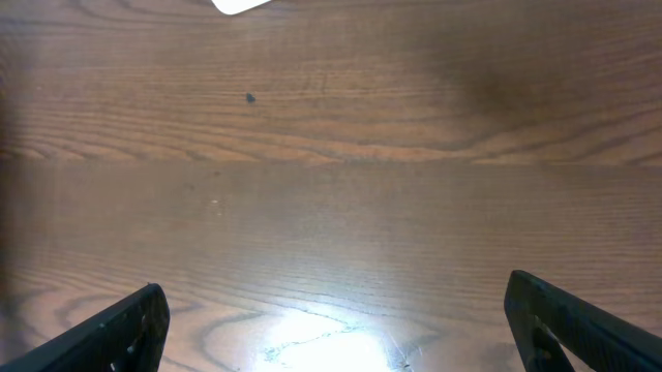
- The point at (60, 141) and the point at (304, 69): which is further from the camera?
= point at (60, 141)
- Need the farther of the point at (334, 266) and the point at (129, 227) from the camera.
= point at (129, 227)
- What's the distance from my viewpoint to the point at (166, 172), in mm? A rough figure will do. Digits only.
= 442
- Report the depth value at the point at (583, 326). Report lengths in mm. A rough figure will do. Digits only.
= 66
